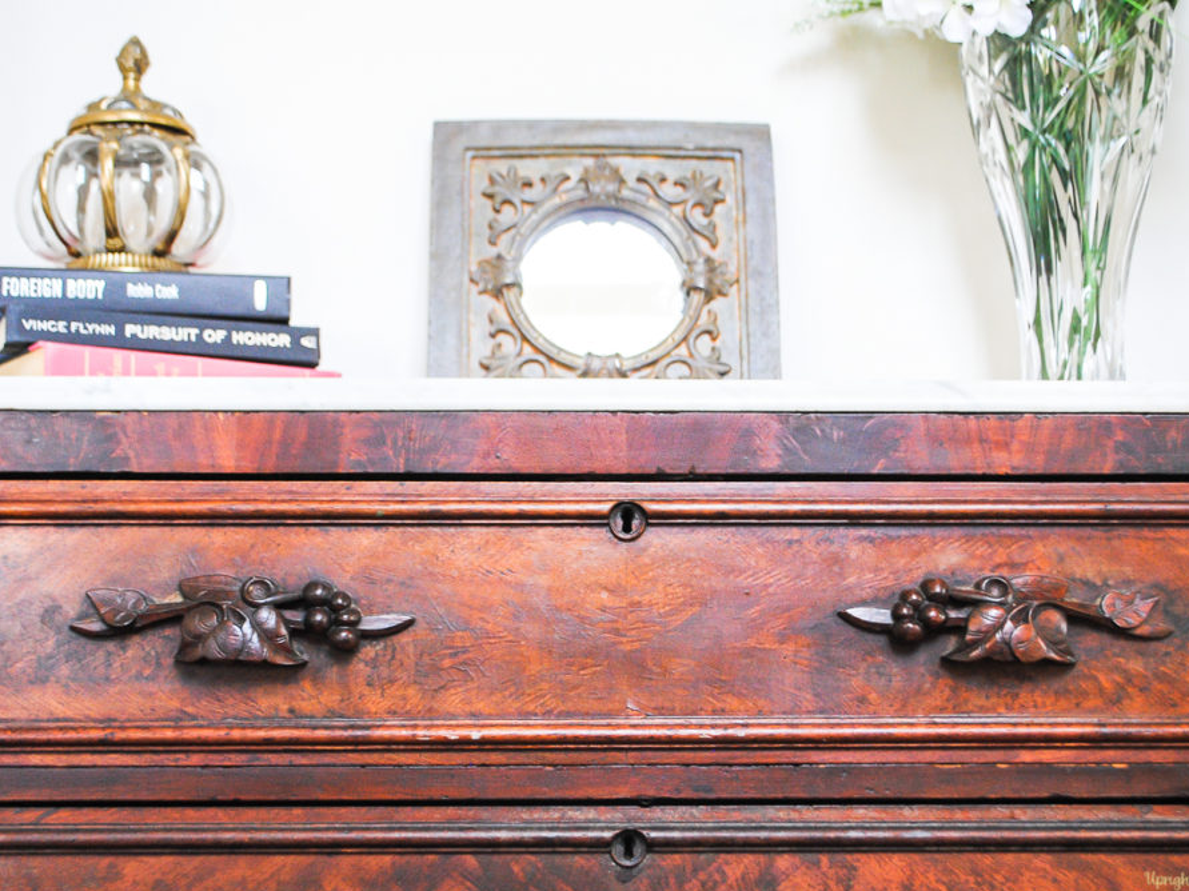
Which object, the gold jar lid or the stack of book at x=143, y=324, has more distance to the camera?
=> The gold jar lid.
Edge to edge, how wide is the gold jar lid? [millimeters] A rough figure will do.
=> Roughly 76 mm.
Which has more distance from the camera: the round mirror glass or the black hardcover book at x=151, y=335?
=> The round mirror glass.
How far from the camera would you say the red hardcover book at x=136, y=364 is? [millimeters] A rough figure will do.
=> Roughly 912 mm.
